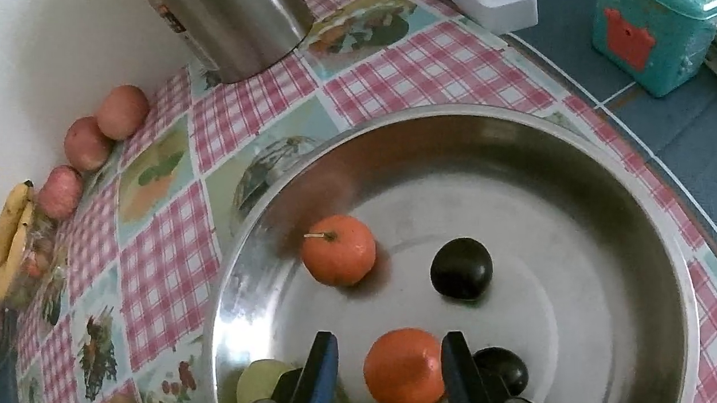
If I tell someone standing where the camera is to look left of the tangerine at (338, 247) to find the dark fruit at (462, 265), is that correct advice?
no

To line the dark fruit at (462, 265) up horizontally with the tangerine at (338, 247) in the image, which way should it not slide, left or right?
right

